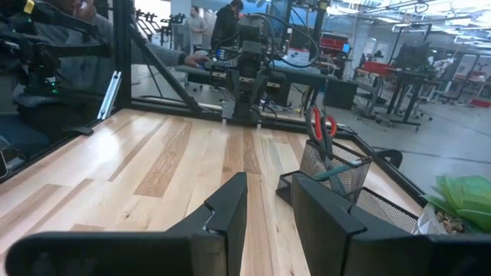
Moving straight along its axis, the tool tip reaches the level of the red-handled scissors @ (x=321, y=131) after 12 inches.
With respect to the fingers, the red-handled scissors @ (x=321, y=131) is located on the right.
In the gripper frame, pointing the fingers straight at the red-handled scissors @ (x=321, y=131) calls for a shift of 5 inches right and 3 inches down.
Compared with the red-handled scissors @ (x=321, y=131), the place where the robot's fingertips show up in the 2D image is lower.
